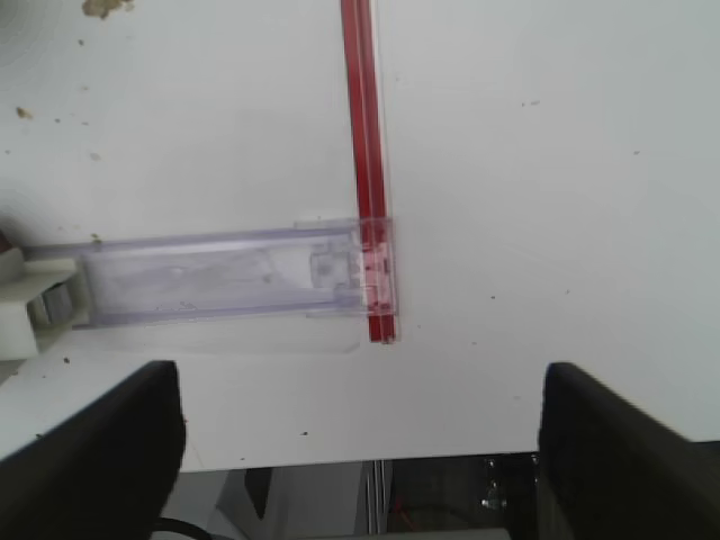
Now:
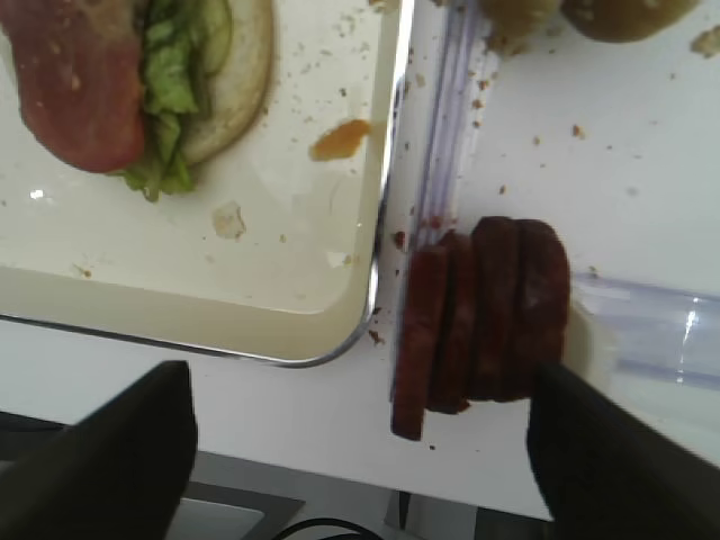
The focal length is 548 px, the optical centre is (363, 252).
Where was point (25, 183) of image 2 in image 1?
out of view
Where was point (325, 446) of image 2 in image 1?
out of view
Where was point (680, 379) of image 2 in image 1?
[215, 317]
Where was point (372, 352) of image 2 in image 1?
out of view
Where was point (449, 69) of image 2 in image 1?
out of view
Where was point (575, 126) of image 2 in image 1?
[18, 108]
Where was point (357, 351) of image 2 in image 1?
out of view
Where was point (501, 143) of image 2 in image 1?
out of view
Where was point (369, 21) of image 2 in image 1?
out of view
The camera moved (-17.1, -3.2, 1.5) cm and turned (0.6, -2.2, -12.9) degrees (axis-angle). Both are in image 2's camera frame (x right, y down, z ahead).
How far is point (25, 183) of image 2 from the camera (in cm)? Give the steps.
Match in image 1: out of view, so can't triangulate
Estimated depth ~ 21.0 cm
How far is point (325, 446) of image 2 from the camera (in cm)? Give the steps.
Match in image 1: out of view, so can't triangulate
Estimated depth ~ 22.8 cm
